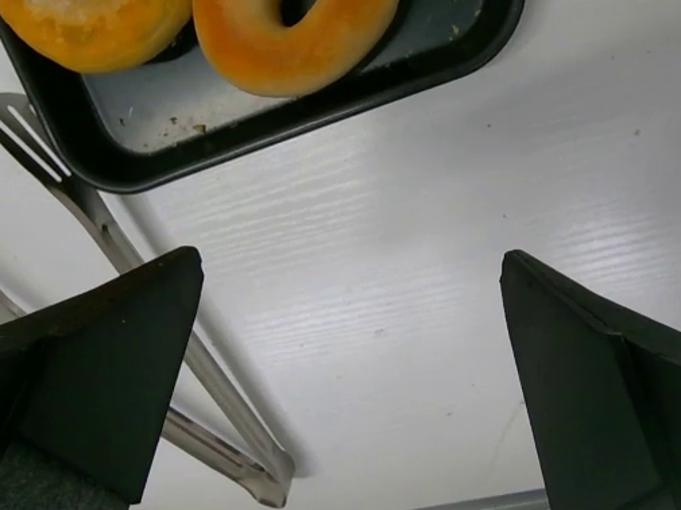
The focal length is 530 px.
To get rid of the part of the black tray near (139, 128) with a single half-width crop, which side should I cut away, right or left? left
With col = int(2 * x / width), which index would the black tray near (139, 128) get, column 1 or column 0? column 0
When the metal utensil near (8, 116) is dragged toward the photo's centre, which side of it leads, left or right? right
